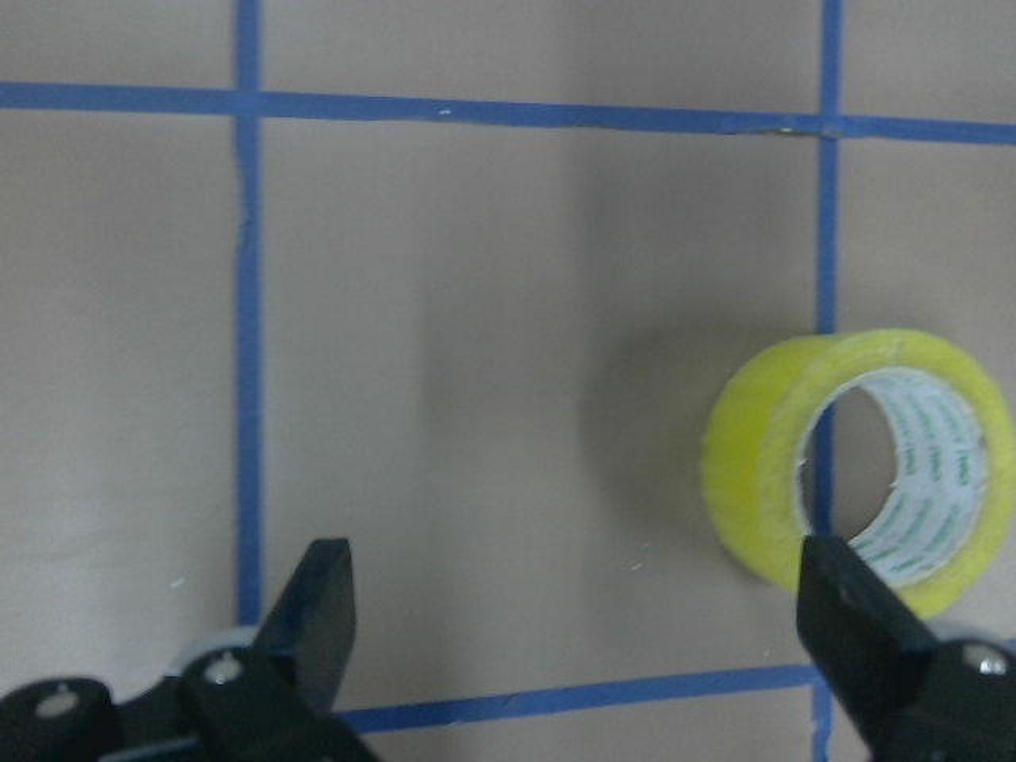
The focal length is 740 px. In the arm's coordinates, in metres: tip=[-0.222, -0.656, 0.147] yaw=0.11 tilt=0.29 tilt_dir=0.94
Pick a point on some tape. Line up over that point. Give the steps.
Tape: at (937, 532)
Where the gripper would land: (490, 478)
Offset right in the image ≈ 0.173 m
Offset up in the image ≈ -0.023 m
Image right, in the arm's axes = (cos(yaw), sin(yaw)) = (cos(0.11), sin(0.11)) = (0.994, 0.110)
Image up, in the arm's axes = (-sin(yaw), cos(yaw)) = (-0.110, 0.994)
Move = offset right × image right + offset up × image up = 0.173 × (0.994, 0.110) + (-0.023) × (-0.110, 0.994) = (0.174, -0.004) m
Target = tip + move = (-0.222, -0.656) + (0.174, -0.004) = (-0.048, -0.660) m
Length of the move = √(0.174² + (-0.004)²) = 0.174 m
Lined up already (within 0.02 m)? 0.174 ≥ 0.02, so no
